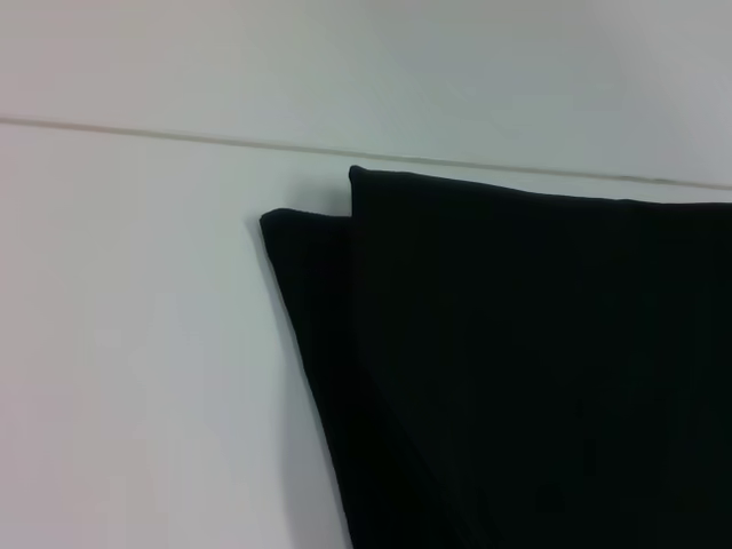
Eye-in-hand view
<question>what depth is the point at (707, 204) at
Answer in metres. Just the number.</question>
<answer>0.424</answer>
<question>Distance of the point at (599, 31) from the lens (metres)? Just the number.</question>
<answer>0.566</answer>
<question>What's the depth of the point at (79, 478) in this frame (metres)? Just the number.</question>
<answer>0.199</answer>
